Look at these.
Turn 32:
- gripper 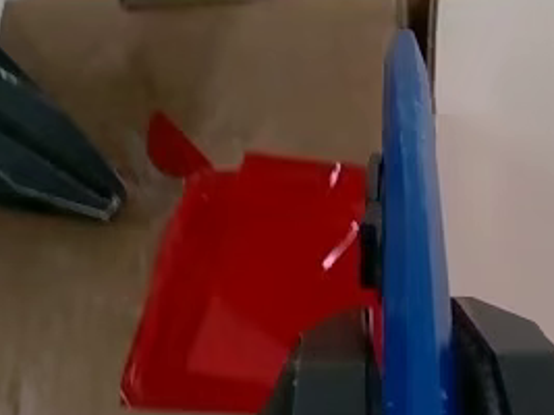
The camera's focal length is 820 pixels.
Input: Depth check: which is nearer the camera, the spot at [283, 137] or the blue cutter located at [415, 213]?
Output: the blue cutter located at [415, 213]
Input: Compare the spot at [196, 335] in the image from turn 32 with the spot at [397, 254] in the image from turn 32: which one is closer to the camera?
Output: the spot at [397, 254] in the image from turn 32
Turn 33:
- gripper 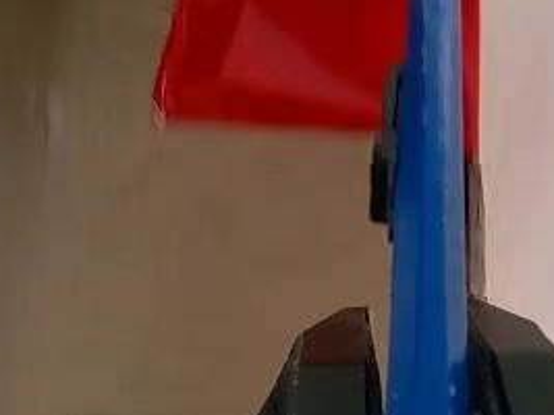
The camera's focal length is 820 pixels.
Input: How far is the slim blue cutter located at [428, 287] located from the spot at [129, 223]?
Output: 8.0 cm
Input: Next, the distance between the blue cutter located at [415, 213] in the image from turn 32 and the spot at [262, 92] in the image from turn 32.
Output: 7.8 cm
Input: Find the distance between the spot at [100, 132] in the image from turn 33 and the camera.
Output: 15.3 cm
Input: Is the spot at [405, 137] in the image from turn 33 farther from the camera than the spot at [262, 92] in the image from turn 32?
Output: no
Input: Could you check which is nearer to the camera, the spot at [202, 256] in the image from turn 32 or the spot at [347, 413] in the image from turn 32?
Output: the spot at [347, 413] in the image from turn 32
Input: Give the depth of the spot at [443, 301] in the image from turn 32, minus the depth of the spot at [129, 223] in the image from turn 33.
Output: -6.7 cm
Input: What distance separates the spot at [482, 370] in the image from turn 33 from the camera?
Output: 7.3 cm
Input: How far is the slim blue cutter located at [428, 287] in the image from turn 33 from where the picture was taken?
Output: 8.0 cm
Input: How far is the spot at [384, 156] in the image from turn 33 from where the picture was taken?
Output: 10.1 cm
